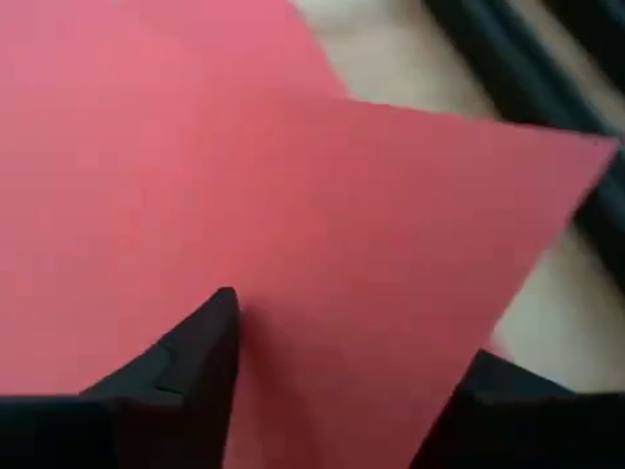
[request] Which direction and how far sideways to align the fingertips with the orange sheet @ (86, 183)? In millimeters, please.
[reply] left: 83
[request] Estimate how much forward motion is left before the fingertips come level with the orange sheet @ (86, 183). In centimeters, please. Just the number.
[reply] 7.3
